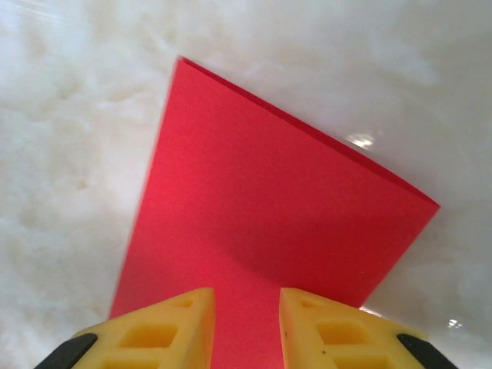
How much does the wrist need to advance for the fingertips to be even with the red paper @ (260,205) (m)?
Around 0.021 m to go.

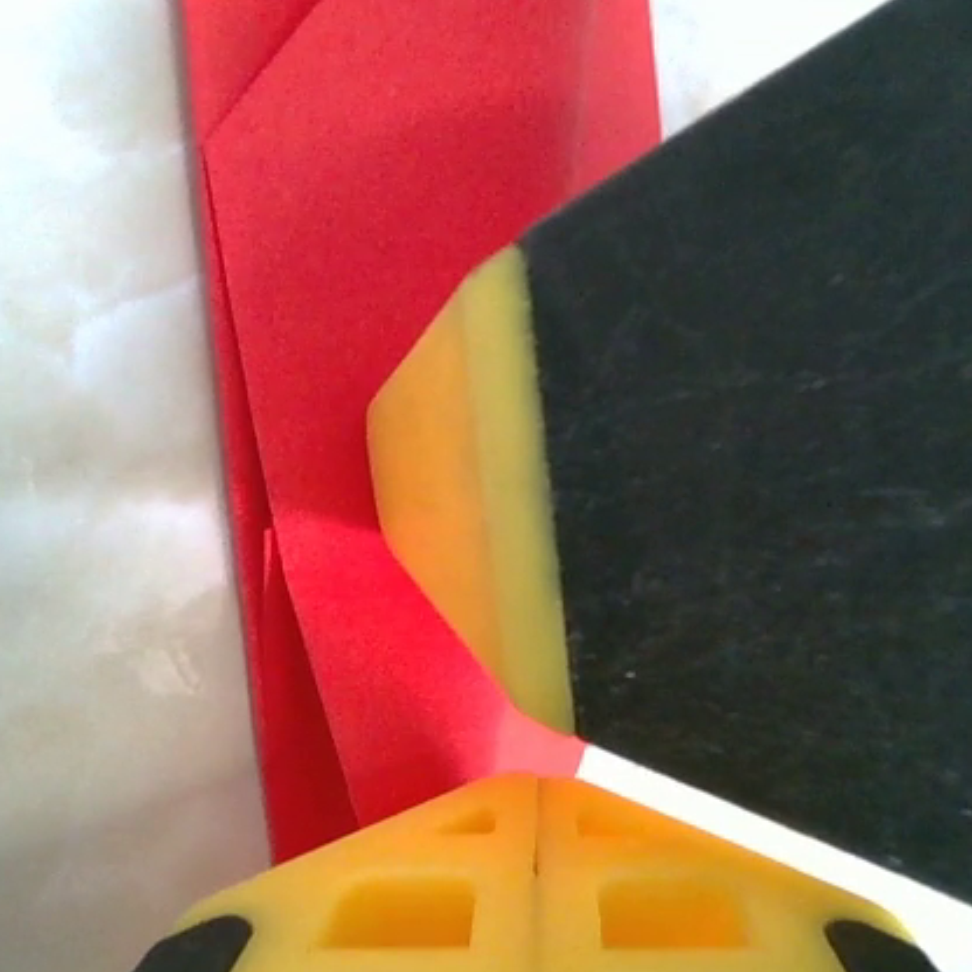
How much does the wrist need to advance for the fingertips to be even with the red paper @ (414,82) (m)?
Around 0.056 m to go.

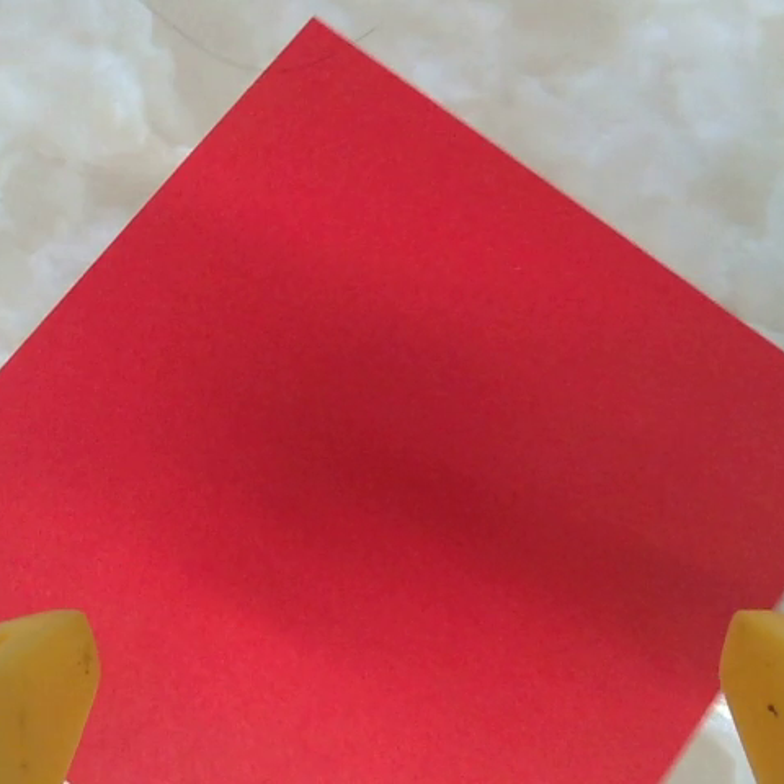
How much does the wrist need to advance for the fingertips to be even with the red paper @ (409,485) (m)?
Around 0.066 m to go.

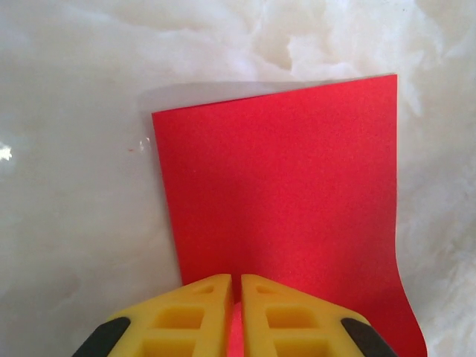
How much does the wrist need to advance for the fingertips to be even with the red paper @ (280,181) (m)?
Around 0.015 m to go.

